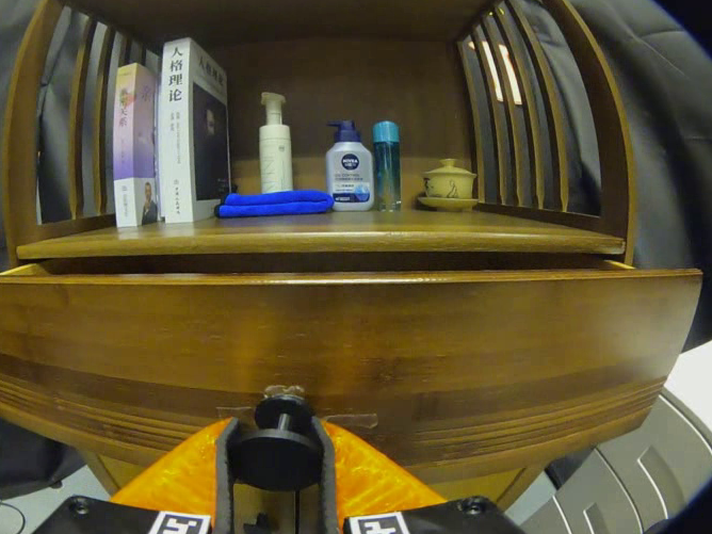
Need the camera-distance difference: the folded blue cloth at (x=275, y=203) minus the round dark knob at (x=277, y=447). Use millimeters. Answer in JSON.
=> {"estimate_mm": 289}
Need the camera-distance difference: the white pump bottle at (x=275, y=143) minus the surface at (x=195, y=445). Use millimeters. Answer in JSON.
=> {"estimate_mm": 330}
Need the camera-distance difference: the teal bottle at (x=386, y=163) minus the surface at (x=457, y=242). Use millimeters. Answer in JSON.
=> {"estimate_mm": 229}
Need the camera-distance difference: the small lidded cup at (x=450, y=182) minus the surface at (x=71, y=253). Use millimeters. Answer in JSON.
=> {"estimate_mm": 233}
